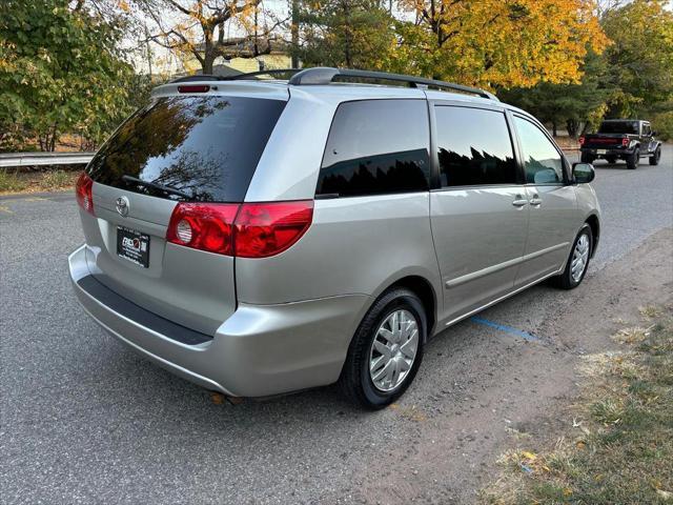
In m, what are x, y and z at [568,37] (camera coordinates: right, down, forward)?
(6.78, -6.29, 15.83)

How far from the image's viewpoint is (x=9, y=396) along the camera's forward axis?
3031mm

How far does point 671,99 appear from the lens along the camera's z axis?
37875 millimetres

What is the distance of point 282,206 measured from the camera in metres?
2.39

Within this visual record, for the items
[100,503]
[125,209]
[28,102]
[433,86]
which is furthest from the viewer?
[28,102]

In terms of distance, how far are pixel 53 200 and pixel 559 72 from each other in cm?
1403

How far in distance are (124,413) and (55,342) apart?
3.63ft

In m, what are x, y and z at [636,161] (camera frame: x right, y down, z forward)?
(11.16, -3.38, 20.11)

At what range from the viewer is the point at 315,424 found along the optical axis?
2965mm

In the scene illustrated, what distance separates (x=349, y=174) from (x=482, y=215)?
125 centimetres

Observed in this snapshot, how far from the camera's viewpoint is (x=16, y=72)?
9.73 m

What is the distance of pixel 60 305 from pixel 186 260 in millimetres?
2390

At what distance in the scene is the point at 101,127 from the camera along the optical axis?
11461 mm

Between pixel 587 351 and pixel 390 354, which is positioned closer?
pixel 390 354

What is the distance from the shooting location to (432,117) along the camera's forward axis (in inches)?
129

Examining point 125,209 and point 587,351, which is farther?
point 587,351

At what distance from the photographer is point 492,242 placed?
3.72 metres

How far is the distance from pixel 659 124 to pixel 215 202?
47519 millimetres

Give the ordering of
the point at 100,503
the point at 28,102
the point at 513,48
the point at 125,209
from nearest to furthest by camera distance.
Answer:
the point at 100,503, the point at 125,209, the point at 28,102, the point at 513,48

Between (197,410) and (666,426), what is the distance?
2.54m

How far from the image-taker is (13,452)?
2.57m

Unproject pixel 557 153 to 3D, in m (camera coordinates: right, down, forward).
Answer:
(1.98, -0.89, 4.85)

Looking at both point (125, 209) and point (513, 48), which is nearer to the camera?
point (125, 209)
